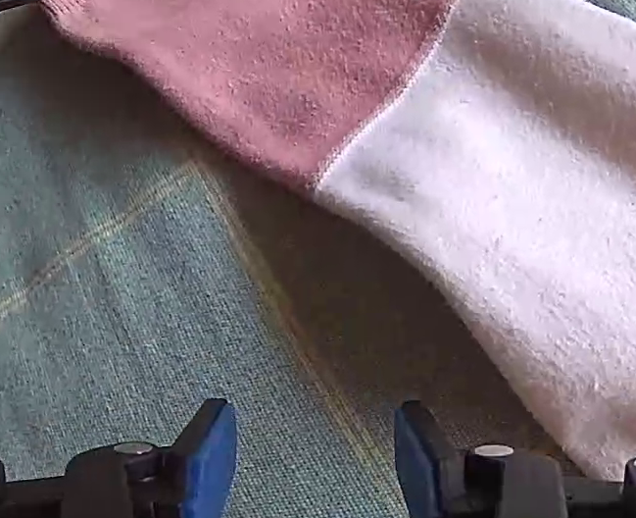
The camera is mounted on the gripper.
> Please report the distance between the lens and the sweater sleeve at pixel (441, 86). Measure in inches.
Around 9.8 in.
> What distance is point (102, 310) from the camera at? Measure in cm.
Somewhere near 25.5 cm.
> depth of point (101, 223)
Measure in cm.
27.1 cm, roughly.
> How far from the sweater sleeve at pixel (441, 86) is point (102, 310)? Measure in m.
They're about 0.145 m apart.
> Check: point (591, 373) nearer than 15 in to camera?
Yes.
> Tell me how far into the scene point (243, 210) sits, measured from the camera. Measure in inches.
That's 9.9 in.
